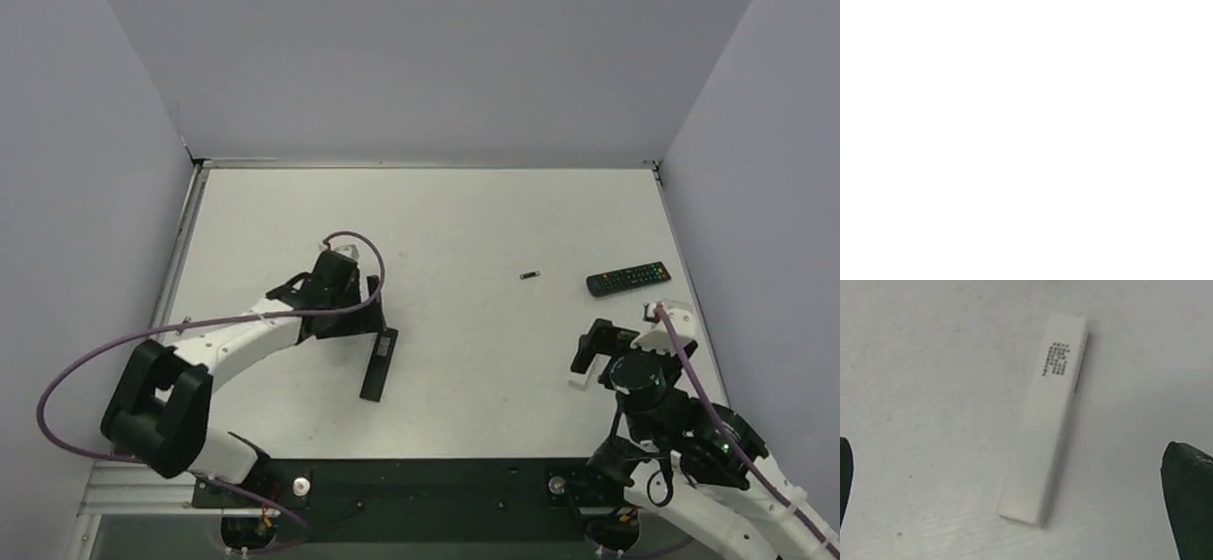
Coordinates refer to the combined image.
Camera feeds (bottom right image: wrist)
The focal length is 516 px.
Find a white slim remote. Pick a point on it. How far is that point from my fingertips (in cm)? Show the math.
Where the fingertips would meet: pixel (1004, 452), depth ≈ 14.9 cm
White slim remote: pixel (1046, 416), depth ≈ 34.9 cm
Ahead = object depth − fingertip depth = 34.9 − 14.9 = 20.0 cm
Right of the fingertips ≈ 2.5 cm
Down from the fingertips ≈ 0.1 cm
Distance = √(ahead² + right² + down²) = √(20.0² + 2.5² + 0.1²) = 20.2 cm
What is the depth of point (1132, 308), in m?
0.392
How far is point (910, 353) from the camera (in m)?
0.413
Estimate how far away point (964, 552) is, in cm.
34.8
